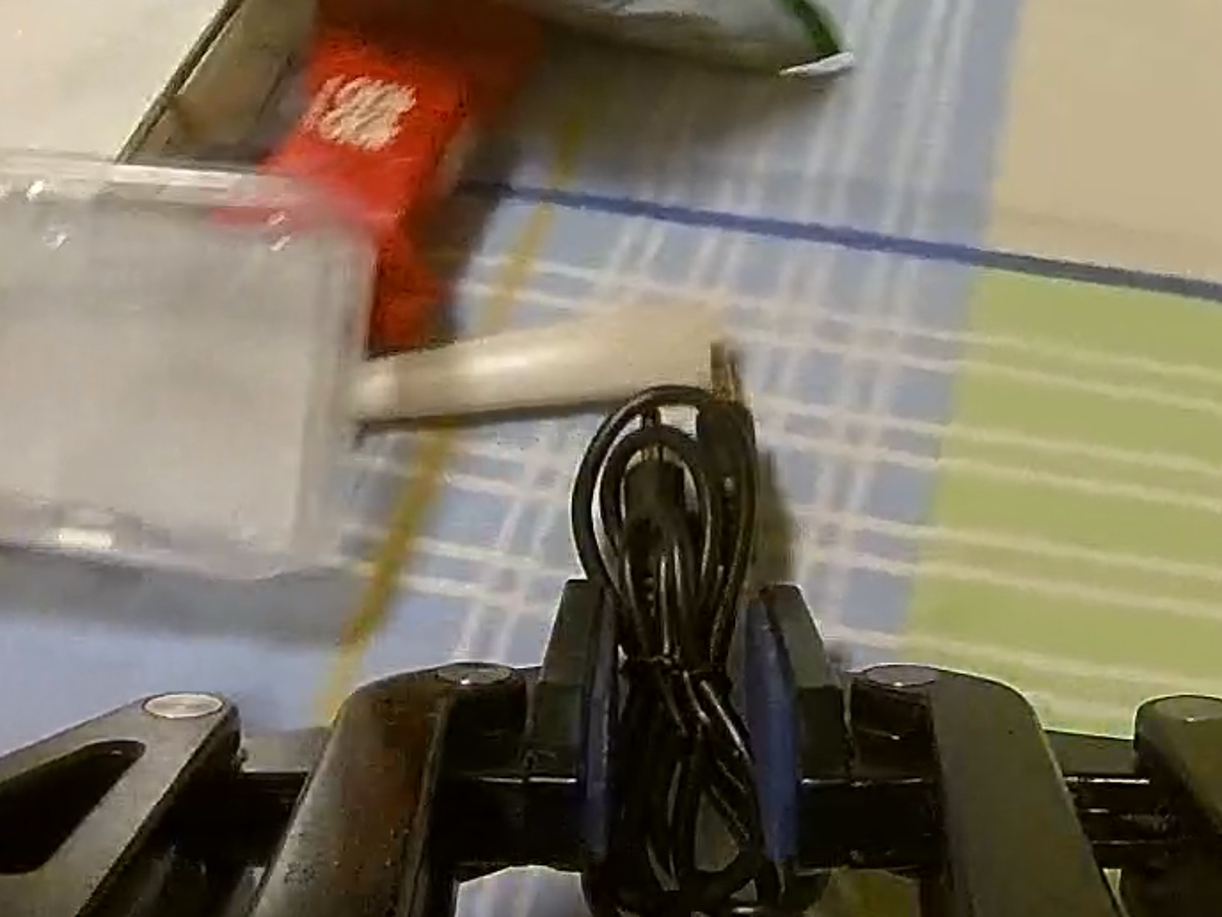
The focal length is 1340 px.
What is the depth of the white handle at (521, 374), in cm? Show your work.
True span ≈ 6.0 cm
Endpoints: (353, 411), (721, 332)
Span in the image = √((721 - 353)² + (411 - 332)²) = 376 px
Depth = focal length × true span / span in the image = 1340 × 6.0 / 376 = 21.4 cm
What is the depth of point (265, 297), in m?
0.204
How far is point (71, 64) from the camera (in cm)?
22.6
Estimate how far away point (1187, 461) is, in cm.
19.1
